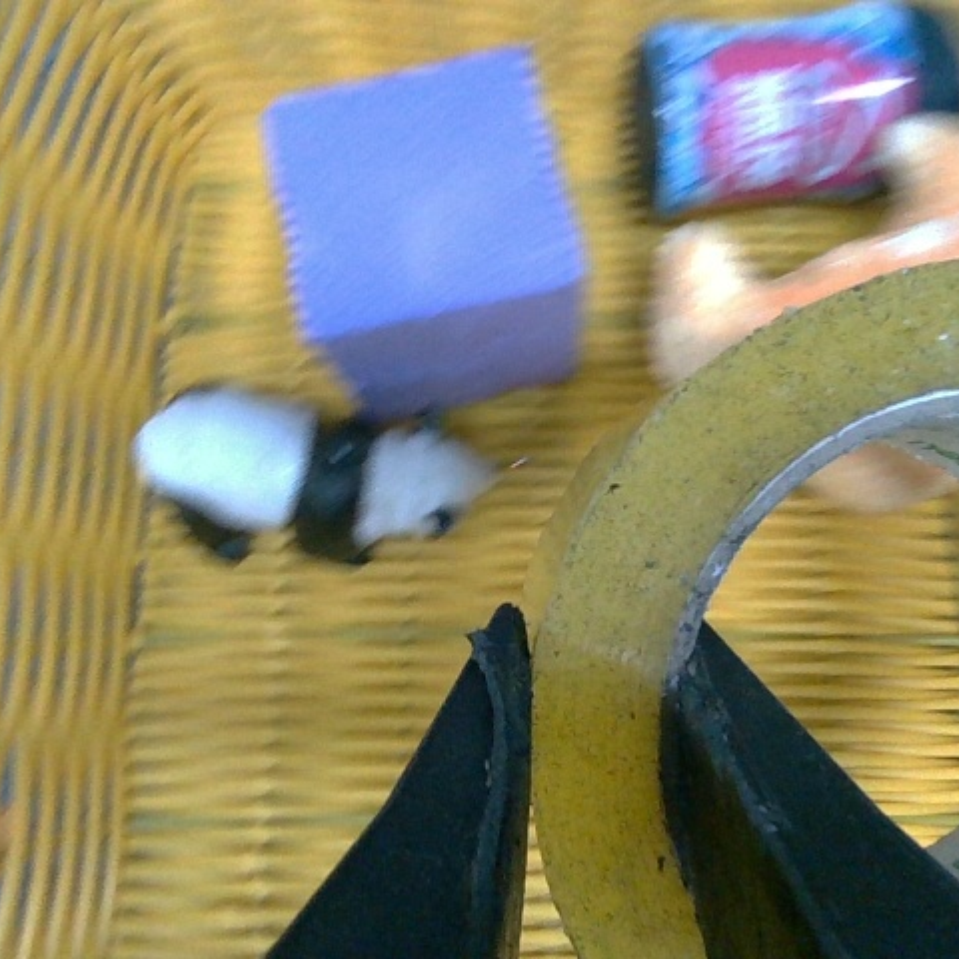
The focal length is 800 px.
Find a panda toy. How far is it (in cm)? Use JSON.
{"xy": [246, 464], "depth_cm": 16.7}
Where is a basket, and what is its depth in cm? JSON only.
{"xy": [144, 738], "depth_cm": 19.1}
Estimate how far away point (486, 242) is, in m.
0.16
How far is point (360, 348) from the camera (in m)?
0.16
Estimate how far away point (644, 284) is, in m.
0.22
